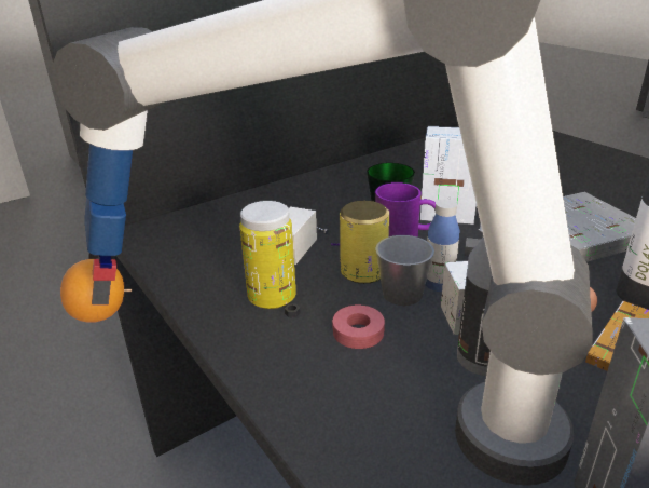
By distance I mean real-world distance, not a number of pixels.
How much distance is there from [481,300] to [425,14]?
35.5 cm

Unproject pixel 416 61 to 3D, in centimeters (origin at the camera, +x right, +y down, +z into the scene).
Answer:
(21.6, -42.8, 130.2)

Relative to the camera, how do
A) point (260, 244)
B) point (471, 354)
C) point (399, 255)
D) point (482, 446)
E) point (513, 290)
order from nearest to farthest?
1. point (513, 290)
2. point (482, 446)
3. point (471, 354)
4. point (260, 244)
5. point (399, 255)

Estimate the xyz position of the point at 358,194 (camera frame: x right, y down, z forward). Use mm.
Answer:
(69, -100, 1137)

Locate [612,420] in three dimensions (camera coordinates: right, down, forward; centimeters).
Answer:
(24.0, 14.7, 46.5)

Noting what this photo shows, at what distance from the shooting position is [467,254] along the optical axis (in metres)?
0.92

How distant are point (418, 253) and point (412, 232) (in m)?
0.13

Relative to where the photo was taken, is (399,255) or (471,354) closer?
(471,354)

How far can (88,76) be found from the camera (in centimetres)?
55.4

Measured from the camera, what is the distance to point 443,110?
142.3cm

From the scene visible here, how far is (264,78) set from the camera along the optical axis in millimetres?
498

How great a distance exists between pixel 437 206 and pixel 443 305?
13.9 cm

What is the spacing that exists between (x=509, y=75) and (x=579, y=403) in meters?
0.42

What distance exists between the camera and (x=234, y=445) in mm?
1350

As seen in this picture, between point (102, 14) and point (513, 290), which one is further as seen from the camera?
point (102, 14)

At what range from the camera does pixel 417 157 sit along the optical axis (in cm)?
130.8

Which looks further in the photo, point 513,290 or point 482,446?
point 482,446

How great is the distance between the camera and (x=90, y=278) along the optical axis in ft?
2.25

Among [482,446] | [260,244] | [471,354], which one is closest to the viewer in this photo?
[482,446]

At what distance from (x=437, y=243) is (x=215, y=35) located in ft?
1.46

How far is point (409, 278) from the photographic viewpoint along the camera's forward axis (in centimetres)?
77.4

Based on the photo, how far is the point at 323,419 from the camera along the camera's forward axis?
0.63m

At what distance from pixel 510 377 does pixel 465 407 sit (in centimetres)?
9.1
